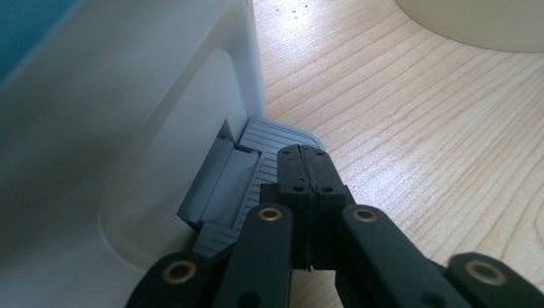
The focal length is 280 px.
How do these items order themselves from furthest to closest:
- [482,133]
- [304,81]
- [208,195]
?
[304,81] → [482,133] → [208,195]

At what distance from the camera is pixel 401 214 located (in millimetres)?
119

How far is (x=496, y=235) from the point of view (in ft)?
0.365

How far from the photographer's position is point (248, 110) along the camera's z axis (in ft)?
0.430

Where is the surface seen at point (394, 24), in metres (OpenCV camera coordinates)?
(0.079, -0.084, 0.181)

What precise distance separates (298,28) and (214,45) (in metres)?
0.123

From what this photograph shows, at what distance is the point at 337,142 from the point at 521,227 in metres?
0.081

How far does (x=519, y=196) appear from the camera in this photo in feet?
0.387

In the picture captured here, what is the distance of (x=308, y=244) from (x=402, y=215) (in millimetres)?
60

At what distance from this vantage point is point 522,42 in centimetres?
15.3

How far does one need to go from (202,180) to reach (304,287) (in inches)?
2.30

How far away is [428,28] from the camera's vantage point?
6.87 inches

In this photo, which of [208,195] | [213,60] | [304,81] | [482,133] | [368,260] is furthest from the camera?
[304,81]

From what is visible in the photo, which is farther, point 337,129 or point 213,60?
point 337,129

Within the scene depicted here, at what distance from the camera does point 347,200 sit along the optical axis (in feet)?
0.259

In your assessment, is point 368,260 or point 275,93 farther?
point 275,93

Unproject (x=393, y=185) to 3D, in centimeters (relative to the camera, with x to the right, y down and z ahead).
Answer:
(5.4, 1.4, 12.6)

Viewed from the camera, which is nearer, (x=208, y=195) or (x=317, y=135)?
(x=208, y=195)

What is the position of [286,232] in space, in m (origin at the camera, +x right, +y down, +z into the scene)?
(0.003, 0.018, 0.063)

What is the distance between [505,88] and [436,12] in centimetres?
5.8

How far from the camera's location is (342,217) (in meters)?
0.070

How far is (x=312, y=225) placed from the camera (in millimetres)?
78

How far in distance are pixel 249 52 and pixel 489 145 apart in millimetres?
118
